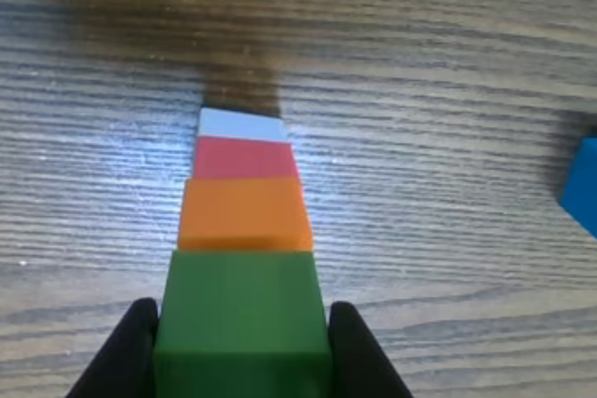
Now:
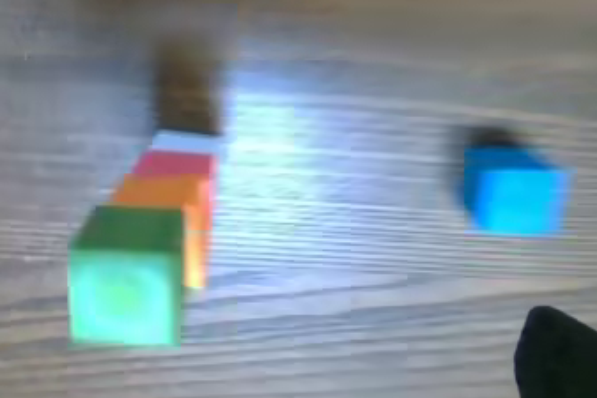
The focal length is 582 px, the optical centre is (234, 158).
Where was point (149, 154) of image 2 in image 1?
[202, 143]
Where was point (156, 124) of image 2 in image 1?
[197, 100]
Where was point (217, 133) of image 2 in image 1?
[272, 112]
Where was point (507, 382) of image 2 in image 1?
out of view
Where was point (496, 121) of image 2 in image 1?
out of view
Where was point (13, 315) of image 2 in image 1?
[2, 329]
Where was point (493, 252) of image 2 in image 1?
[591, 260]
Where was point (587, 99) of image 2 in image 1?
out of view
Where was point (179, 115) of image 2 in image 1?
[226, 88]
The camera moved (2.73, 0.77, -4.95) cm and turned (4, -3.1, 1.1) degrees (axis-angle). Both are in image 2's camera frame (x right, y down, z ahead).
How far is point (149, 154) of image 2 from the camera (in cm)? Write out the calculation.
In image 1: (202, 143)
Lens distortion: small
With the camera's turn undone = (202, 143) rotated by (-4, 3.1, -1.1) degrees = (234, 184)
Shift in x = 234 − 149 = 85 px
Pixels from centre = 234 − 234 = 0 px
Depth = (focal length × move right − pixels from centre × move ahead) / shift = (582 × 2.73 − 0 × (-4.95)) / 85 = (1588.86 − 0) / 85 = 1588.86 / 85 = 18.7 cm
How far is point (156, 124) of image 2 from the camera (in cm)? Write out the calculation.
In image 1: (197, 100)
Lens distortion: small
With the camera's turn undone = (197, 100) rotated by (-4, 3.1, -1.1) degrees = (228, 141)
Shift in x = 228 − 156 = 72 px
Pixels from centre = 228 − 234 = -6 px
Depth = (focal length × move right − pixels from centre × move ahead) / shift = (582 × 2.73 − (-6) × (-4.95)) / 72 = (1588.86 − 29.7) / 72 = 1559.16 / 72 = 21.7 cm
